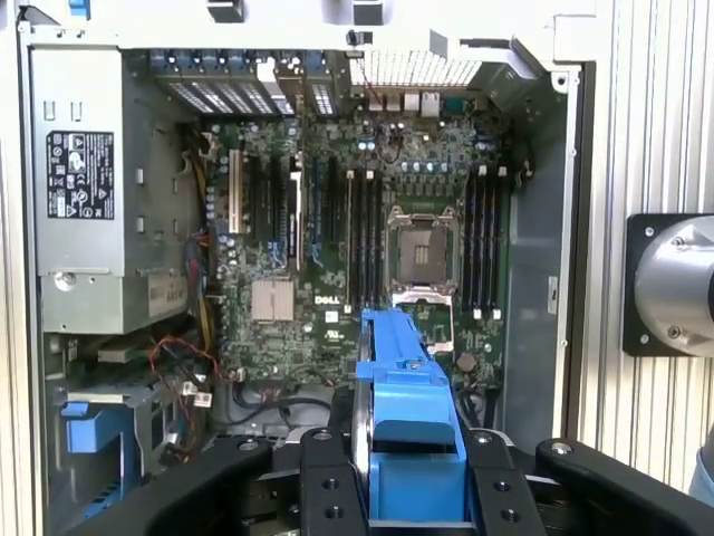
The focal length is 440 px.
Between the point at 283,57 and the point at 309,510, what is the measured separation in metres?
0.330

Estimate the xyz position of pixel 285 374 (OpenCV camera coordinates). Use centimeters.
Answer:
(-7.8, 11.0, 48.6)

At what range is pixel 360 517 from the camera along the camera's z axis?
0.082 meters

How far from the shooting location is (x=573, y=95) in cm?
31.7

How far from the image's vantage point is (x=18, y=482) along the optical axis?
34.7 cm

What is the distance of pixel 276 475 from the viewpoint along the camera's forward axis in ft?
0.341

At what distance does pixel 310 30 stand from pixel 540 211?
243mm

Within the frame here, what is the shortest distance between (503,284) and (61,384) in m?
0.423

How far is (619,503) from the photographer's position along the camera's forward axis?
94mm

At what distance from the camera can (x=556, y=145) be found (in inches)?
13.70

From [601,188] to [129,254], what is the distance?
47.8 centimetres

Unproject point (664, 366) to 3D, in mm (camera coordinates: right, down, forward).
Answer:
(356, 107, 505)

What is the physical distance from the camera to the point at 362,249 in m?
0.471

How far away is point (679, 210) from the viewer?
1.603 ft

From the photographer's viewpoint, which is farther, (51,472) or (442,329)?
(442,329)

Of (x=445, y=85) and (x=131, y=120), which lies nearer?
(x=131, y=120)

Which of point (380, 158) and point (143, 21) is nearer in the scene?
point (143, 21)

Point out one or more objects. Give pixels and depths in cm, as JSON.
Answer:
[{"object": "motherboard", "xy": [369, 235], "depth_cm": 47.0}]
